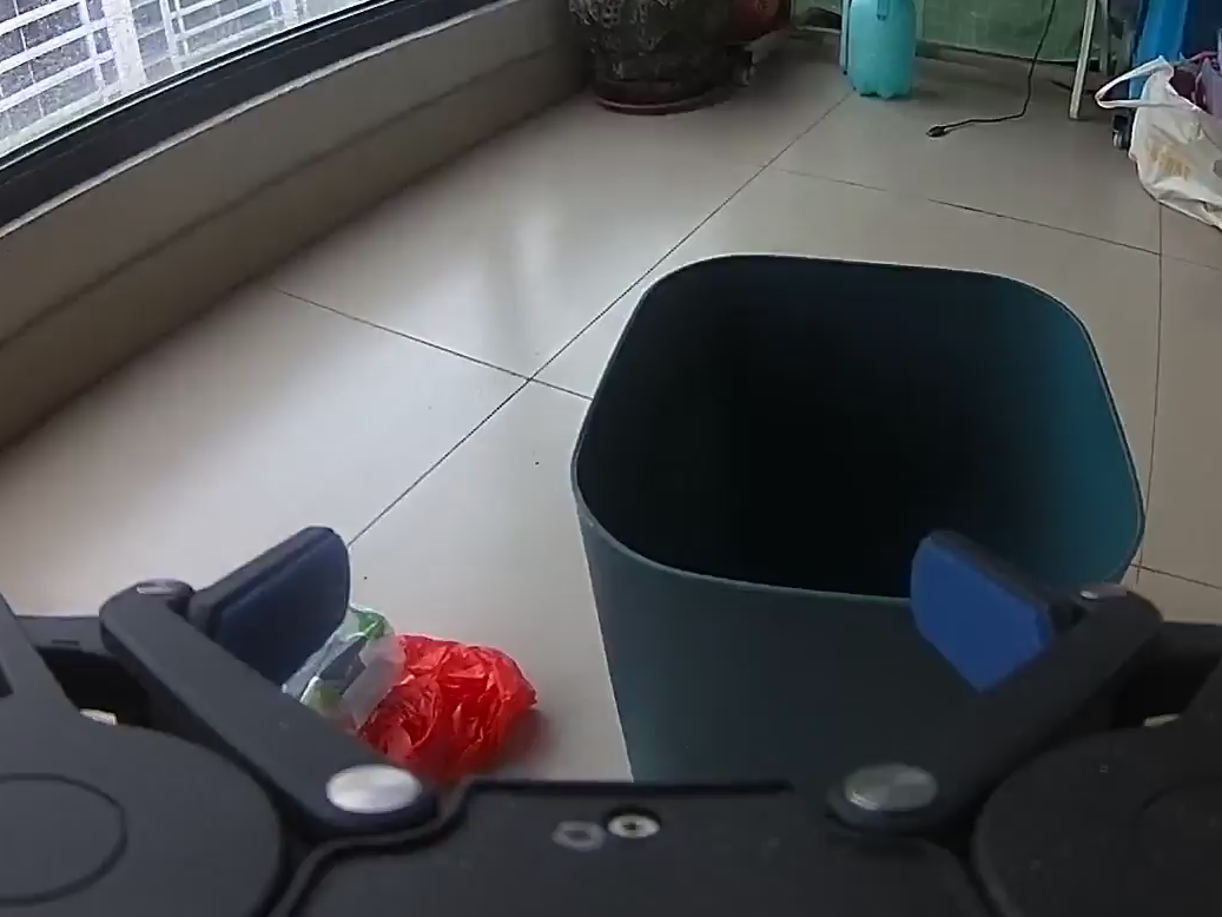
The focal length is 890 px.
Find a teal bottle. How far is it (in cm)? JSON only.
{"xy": [880, 20], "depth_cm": 151.7}
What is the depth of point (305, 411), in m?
0.855
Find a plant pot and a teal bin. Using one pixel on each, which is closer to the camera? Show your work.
Plant pot: at (658, 41), depth ≈ 149.5 cm
Teal bin: at (788, 420), depth ≈ 50.8 cm
Depths: 50.8 < 149.5
Closer to the camera: teal bin
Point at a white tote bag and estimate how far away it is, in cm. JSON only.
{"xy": [1195, 164], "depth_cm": 112.3}
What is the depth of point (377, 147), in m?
1.272
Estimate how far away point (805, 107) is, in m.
1.559
